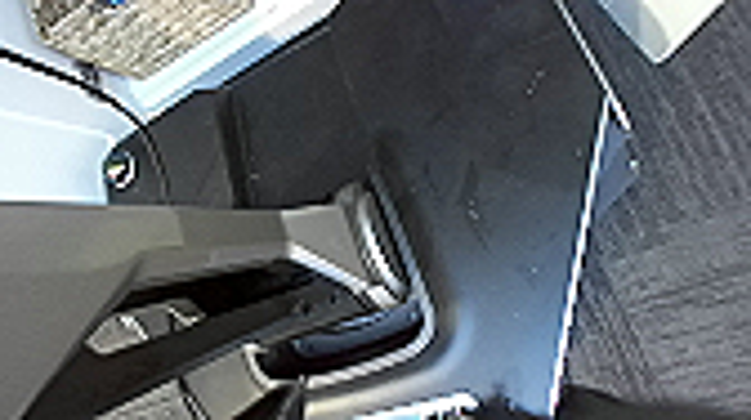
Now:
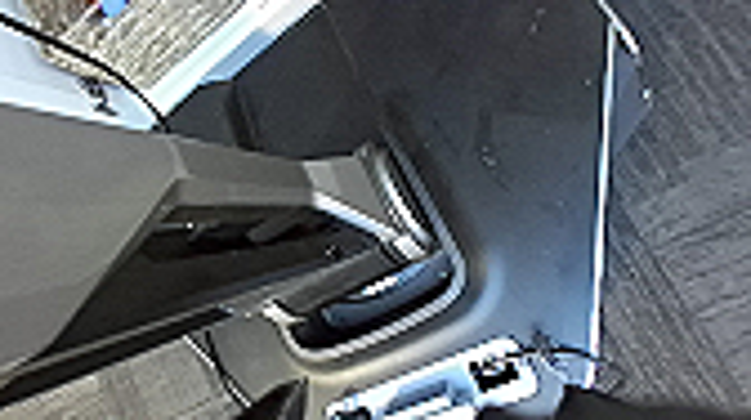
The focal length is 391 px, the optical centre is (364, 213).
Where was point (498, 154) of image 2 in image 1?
[482, 209]
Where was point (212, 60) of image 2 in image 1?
[212, 60]
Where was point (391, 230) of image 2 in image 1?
[365, 283]
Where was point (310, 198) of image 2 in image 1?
[287, 252]
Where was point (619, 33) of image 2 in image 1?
[612, 107]
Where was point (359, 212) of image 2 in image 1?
[336, 266]
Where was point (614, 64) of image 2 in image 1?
[604, 138]
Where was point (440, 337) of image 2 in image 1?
[404, 384]
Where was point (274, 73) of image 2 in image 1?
[273, 89]
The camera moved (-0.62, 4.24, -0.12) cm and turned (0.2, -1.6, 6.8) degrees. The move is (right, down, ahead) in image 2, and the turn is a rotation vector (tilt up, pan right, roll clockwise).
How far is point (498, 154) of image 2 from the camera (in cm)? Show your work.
In image 1: (482, 209)
Lens distortion: small
Without the rotation = (482, 209) rotated by (-0.2, 1.6, -6.8) degrees = (493, 196)
Disparity in y = 196 - 154 = 42 px
Pixels from centre = 196 - 213 = -17 px
Depth = (focal length * move down - pixels from centre * move ahead) / disparity = (391 * 4.24 - (-17) * (-0.12)) / 42 = (1657.84 - 2.04) / 42 = 1655.8 / 42 = 39.4 cm
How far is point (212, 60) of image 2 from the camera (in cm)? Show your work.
In image 1: (212, 60)
Lens distortion: small
Without the rotation = (212, 60) rotated by (-0.2, 1.6, -6.8) degrees = (208, 81)
Disparity in y = 81 - 60 = 21 px
Pixels from centre = 81 - 213 = -132 px
Depth = (focal length * move down - pixels from centre * move ahead) / disparity = (391 * 4.24 - (-132) * (-0.12)) / 21 = (1657.84 - 15.84) / 21 = 1642 / 21 = 78.2 cm
